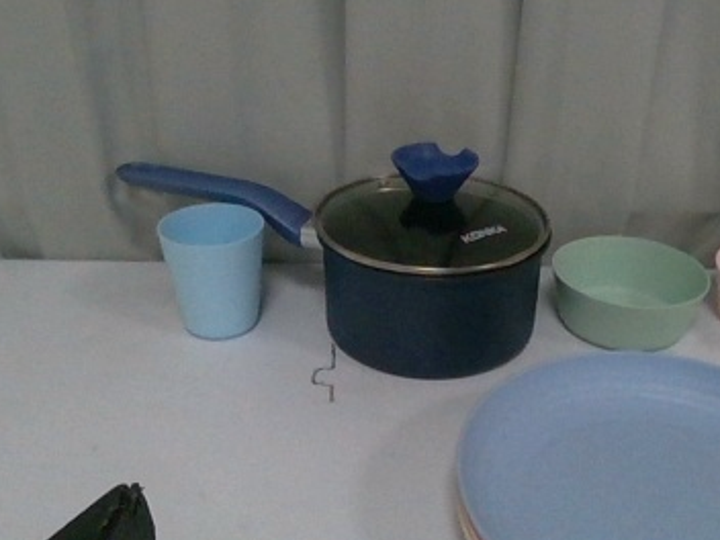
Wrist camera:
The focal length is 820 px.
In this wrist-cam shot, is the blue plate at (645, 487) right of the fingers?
Yes.

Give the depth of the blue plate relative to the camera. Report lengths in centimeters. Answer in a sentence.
The camera is 46.2 centimeters from the blue plate.

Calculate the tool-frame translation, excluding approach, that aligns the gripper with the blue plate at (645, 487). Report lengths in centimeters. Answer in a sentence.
The gripper should go 13.5 centimeters to the right and 24.4 centimeters down.

